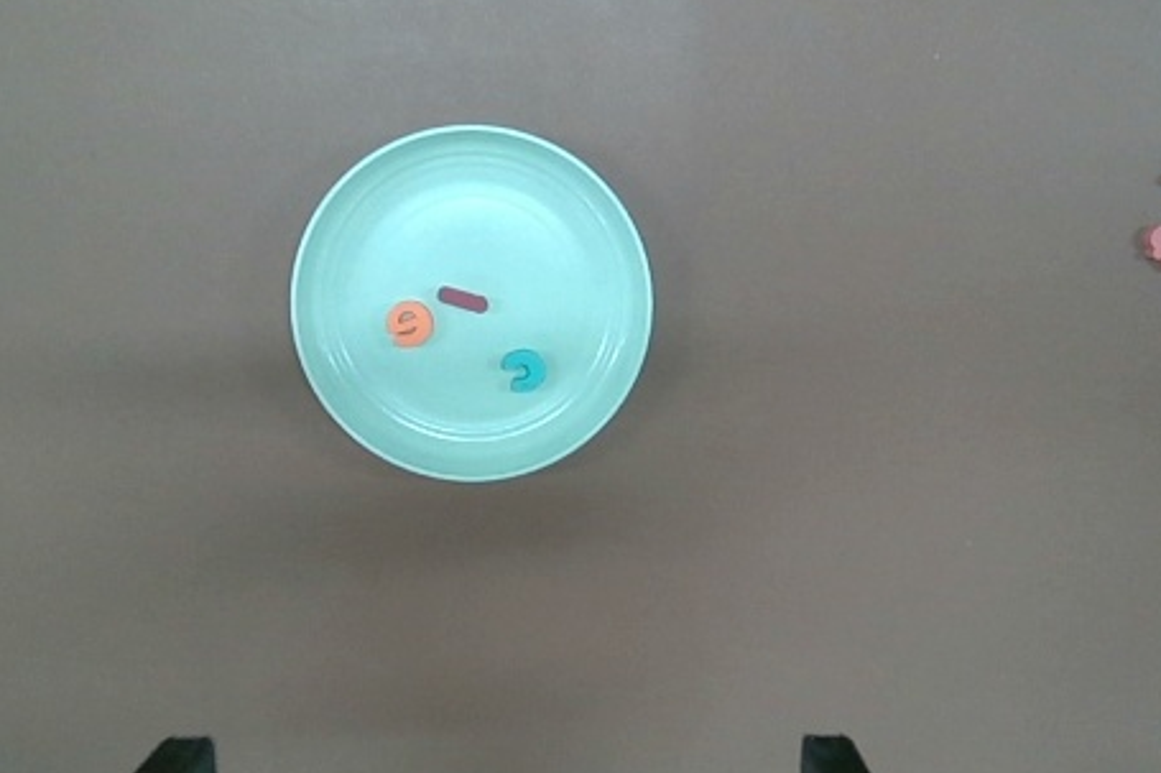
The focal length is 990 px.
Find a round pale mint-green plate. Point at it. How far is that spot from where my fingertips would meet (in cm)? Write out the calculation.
Where the fingertips would meet: at (512, 757), depth: about 16.4 cm
Round pale mint-green plate: at (491, 213), depth: about 55.1 cm
Ahead = object depth - fingertip depth = 55.1 - 16.4 = 38.7 cm
Right of the fingertips: about -3.6 cm
Down from the fingertips: about -15.7 cm
Straight-line distance = sqrt(ahead^2 + right^2 + down^2) = sqrt(38.7^2 + (-3.6)^2 + (-15.7)^2) = 41.9 cm
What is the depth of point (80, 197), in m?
0.528
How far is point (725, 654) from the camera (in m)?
0.641
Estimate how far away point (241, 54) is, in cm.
52.2
